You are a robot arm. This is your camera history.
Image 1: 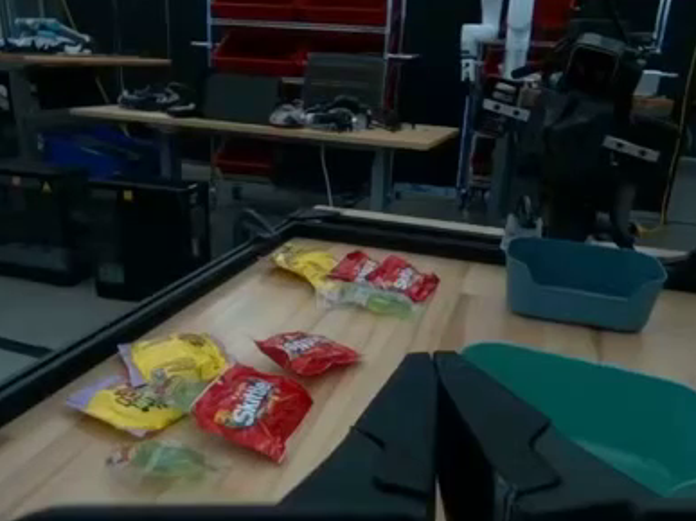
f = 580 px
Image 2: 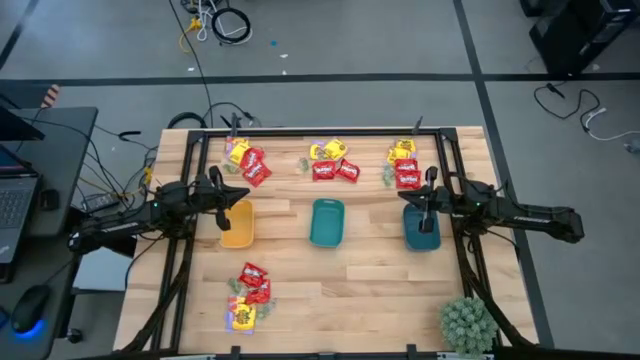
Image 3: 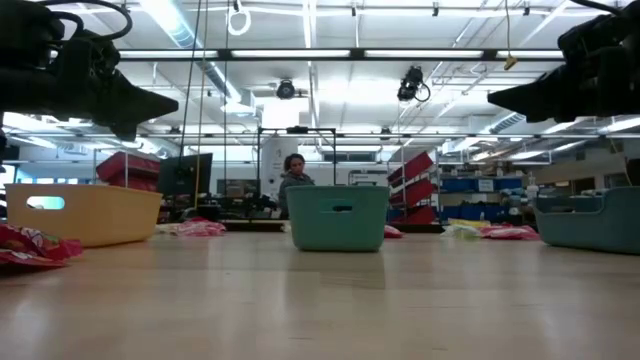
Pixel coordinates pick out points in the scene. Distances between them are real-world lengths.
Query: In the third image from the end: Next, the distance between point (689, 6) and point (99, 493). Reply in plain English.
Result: Estimated: 466 cm.
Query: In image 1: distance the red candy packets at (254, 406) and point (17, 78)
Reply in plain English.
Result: Close to 332 cm.
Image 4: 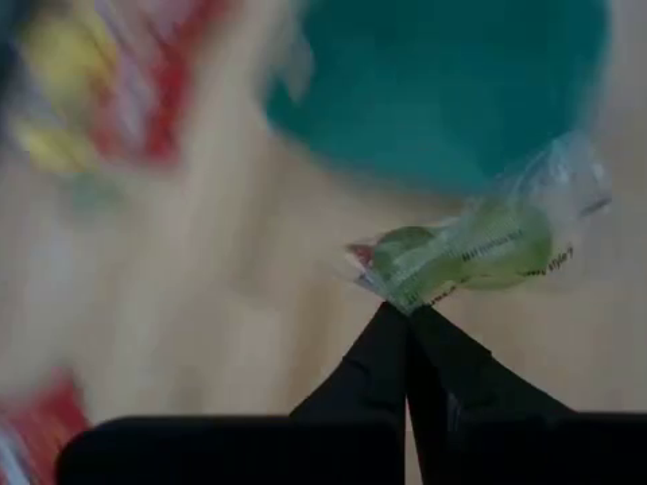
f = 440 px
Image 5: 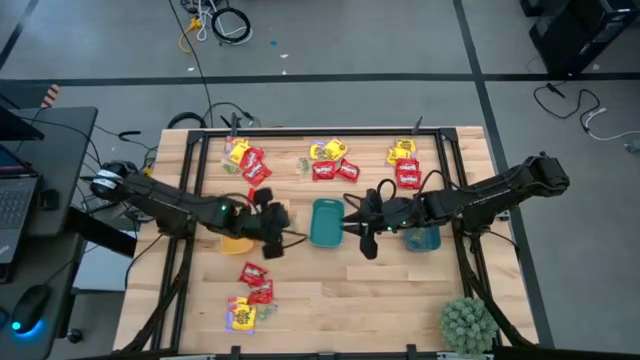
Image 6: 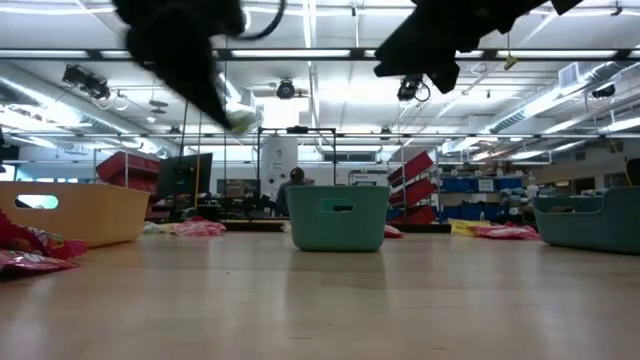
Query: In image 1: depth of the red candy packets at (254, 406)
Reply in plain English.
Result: 38 cm from the camera.
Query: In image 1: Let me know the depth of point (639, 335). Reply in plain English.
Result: It's roughly 55 cm from the lens.
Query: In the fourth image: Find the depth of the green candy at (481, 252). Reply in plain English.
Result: The camera is 11 cm from the green candy at (481, 252).
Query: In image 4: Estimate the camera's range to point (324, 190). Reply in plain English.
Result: Roughly 27 cm.
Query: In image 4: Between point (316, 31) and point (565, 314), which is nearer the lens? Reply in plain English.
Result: point (565, 314)
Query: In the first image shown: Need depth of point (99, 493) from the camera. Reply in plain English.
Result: Close to 33 cm.
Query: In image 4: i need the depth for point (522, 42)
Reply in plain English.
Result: 24 cm.
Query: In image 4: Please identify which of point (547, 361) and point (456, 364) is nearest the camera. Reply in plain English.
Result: Pretty sure it's point (456, 364).
